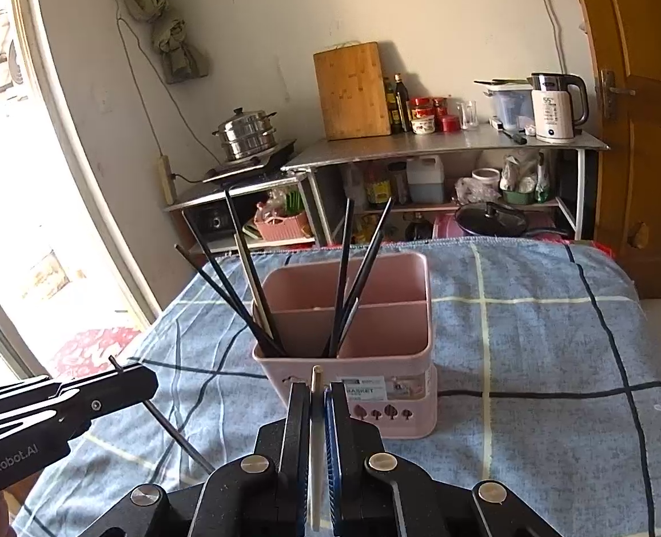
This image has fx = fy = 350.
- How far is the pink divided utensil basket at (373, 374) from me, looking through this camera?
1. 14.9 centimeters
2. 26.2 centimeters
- 2
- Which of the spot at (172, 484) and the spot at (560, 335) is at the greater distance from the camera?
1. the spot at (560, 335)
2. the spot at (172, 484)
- 1
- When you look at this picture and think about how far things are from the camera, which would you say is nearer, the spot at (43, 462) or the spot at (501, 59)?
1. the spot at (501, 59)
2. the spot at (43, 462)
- 2
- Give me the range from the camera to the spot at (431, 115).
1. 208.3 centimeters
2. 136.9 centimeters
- 2
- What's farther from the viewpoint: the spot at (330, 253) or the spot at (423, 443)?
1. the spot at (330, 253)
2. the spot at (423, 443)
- 1
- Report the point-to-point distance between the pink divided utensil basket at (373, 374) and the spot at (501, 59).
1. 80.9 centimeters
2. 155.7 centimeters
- 2
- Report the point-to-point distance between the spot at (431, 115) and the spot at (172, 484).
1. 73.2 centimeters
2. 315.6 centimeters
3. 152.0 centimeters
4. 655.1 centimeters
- 3
